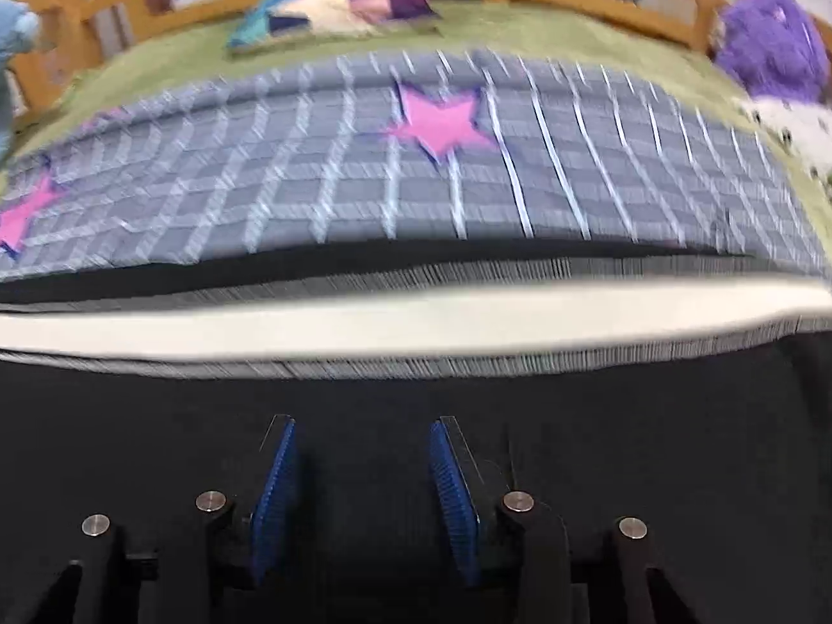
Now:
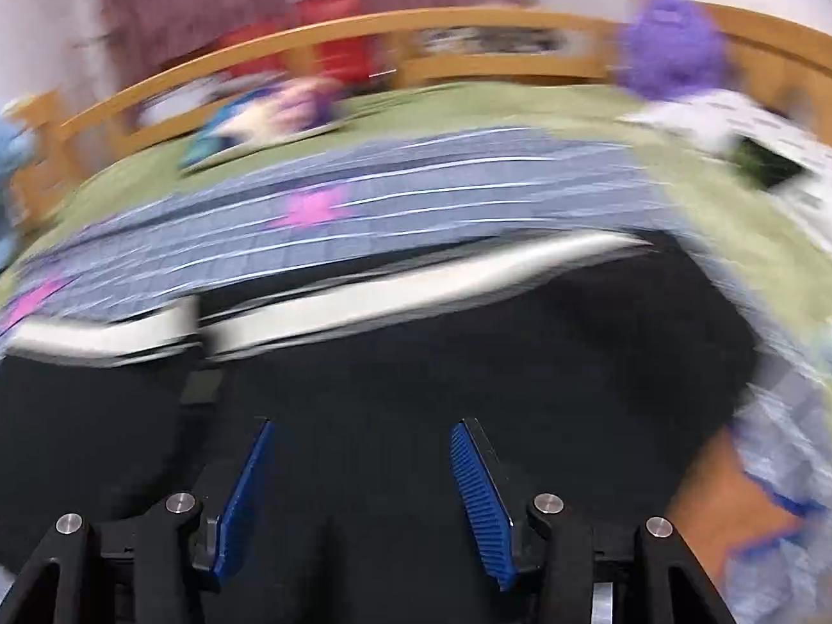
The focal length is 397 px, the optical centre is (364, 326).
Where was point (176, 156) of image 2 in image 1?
[212, 40]
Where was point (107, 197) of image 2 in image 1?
[124, 84]
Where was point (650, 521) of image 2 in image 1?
on the gripper
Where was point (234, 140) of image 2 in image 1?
[293, 24]
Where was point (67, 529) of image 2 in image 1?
on the gripper
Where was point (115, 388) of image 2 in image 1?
[142, 418]
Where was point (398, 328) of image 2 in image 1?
[646, 380]
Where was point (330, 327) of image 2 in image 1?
[550, 360]
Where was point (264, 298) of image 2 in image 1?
[424, 279]
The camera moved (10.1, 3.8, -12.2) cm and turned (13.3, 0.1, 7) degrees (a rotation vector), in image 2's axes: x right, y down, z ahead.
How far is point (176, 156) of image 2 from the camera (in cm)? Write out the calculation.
Match in image 1: (212, 40)
Lens distortion: too large to triangulate
Depth by eye ≈ 88.8 cm
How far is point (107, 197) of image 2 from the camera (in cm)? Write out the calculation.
Match in image 1: (124, 84)
Lens distortion: too large to triangulate
Depth by eye ≈ 83.0 cm
